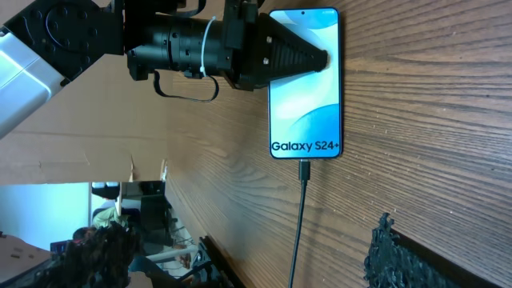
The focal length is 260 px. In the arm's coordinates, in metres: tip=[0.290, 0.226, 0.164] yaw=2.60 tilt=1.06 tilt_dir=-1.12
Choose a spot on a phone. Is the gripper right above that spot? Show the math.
Phone: at (305, 94)
Going straight down, the gripper lands at: (450, 198)
Error right in the picture: about -0.114 m
Error up in the picture: about 0.097 m
Picture right, in the arm's axes = (cos(yaw), sin(yaw)) = (cos(2.60), sin(2.60)) = (-0.857, 0.516)
Picture up, in the arm's axes = (-sin(yaw), cos(yaw)) = (-0.516, -0.857)
Move = error right * picture right + error up * picture up = -0.114 * (-0.857, 0.516) + 0.097 * (-0.516, -0.857) = (0.048, -0.142) m
Goal = tip + move = (0.290, 0.226) + (0.048, -0.142) = (0.338, 0.084) m
Distance to move = sqrt(0.048^2 + (-0.142)^2) = 0.150 m
Lined up (within 0.02 m)? 0.150 >= 0.02, so no
